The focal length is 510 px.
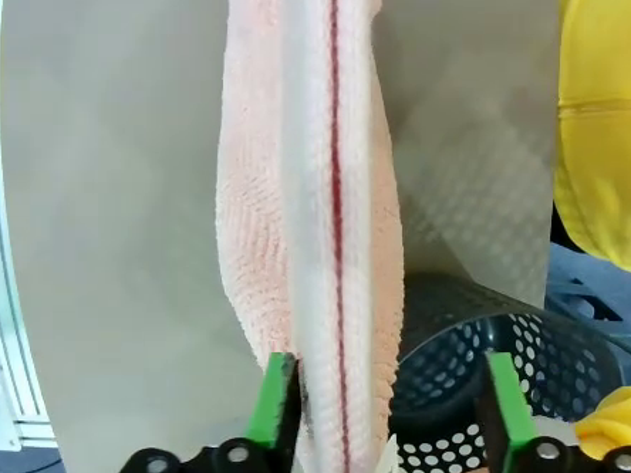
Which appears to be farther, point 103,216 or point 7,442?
point 7,442

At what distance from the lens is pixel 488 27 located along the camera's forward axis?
49.0 centimetres

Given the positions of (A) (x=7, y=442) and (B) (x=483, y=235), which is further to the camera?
(A) (x=7, y=442)

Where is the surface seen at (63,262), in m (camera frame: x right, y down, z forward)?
(-0.266, 0.025, 0.497)

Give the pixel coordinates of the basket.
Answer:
(485, 352)

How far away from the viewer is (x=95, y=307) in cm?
51.1

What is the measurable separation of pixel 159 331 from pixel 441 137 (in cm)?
35.7

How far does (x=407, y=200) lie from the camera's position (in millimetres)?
520

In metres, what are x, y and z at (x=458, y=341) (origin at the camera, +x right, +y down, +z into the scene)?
(0.162, 0.120, 0.563)

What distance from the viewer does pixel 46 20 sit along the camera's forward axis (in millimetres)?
442

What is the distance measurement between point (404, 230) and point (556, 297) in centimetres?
106.9

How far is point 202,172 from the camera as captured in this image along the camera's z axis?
19.43 inches

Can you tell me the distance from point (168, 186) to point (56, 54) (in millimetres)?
183

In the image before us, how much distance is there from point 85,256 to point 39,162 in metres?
0.109

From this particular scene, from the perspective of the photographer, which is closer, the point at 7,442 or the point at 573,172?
the point at 573,172

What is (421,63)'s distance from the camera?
1.615 ft

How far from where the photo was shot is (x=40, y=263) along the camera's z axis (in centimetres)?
49.4

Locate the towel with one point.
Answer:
(301, 111)

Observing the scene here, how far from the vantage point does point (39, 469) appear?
1.515 metres
